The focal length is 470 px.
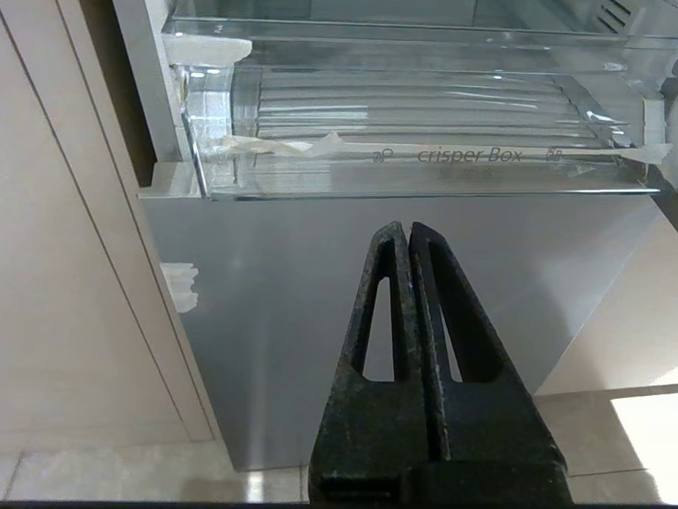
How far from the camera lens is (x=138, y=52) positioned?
48.2cm

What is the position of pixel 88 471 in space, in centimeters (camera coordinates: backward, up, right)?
(-102.5, -45.9, -52.8)

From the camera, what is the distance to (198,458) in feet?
3.391

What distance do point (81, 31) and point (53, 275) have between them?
37.4 centimetres

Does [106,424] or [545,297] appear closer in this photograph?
[545,297]

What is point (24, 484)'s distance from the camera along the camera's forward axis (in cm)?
101.1

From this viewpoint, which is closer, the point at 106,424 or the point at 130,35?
the point at 130,35

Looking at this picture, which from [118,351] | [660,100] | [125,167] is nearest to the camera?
[660,100]

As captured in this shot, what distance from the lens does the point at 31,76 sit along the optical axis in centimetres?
51.3

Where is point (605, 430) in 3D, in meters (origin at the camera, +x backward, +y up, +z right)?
(-1.084, -0.419, 0.637)

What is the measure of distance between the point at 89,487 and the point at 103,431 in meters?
0.109

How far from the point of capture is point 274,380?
744mm

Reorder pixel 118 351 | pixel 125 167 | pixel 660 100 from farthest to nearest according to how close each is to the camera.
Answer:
pixel 118 351 > pixel 125 167 > pixel 660 100

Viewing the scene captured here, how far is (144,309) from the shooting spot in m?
0.788

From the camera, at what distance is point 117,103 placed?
1.774 ft

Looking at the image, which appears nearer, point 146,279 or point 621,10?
point 621,10

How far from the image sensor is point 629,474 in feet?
3.332

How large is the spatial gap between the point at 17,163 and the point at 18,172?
0.014 metres

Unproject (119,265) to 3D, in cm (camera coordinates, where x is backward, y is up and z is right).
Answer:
(-71.4, -1.6, -32.1)

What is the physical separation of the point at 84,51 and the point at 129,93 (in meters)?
0.056

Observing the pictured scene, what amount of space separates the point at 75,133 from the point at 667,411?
1.348m

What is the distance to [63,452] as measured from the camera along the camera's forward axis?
1.058 meters

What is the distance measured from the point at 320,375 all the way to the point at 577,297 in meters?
0.406
